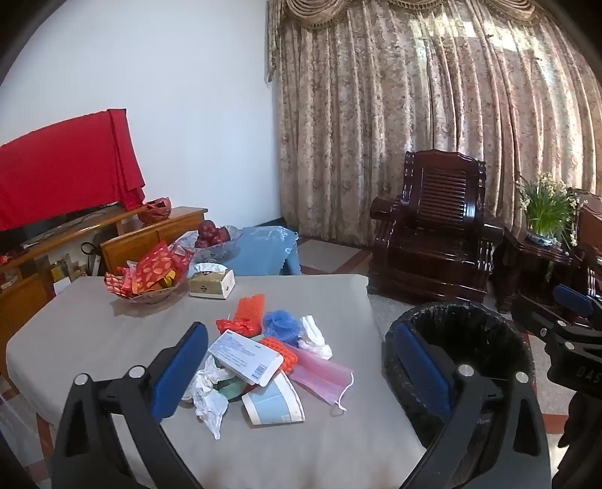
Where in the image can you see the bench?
[94, 331]

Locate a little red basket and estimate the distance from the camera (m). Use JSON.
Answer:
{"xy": [155, 211], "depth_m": 1.290}

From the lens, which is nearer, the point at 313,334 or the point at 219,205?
the point at 313,334

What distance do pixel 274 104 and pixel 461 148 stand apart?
213.5cm

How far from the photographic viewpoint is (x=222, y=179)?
6.899 ft

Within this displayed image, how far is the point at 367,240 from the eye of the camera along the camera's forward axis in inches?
87.95

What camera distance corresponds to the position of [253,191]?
246.6 centimetres

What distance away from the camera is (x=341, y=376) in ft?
1.06

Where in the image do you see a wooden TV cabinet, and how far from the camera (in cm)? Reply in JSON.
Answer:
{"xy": [124, 241], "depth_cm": 108.7}

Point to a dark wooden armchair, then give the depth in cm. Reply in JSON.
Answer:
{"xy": [433, 230], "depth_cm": 159.2}

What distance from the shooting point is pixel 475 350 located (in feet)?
1.33

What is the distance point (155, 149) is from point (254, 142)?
1.17m

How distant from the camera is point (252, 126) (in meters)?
2.23

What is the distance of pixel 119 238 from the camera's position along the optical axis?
105.6cm

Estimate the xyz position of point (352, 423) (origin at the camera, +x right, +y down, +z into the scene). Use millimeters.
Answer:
(75, 246, 267)

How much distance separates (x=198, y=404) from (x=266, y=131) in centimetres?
273.2

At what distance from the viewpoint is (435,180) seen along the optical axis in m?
1.53

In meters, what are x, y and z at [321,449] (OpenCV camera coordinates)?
(0.028, 0.263, 0.230)

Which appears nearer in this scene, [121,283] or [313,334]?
[313,334]

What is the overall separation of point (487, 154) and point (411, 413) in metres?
1.99

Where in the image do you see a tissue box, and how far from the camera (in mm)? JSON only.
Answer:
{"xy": [212, 285], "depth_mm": 586}

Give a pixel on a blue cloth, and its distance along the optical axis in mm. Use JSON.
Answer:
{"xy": [263, 248], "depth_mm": 955}

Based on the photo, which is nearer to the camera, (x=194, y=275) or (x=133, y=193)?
(x=194, y=275)
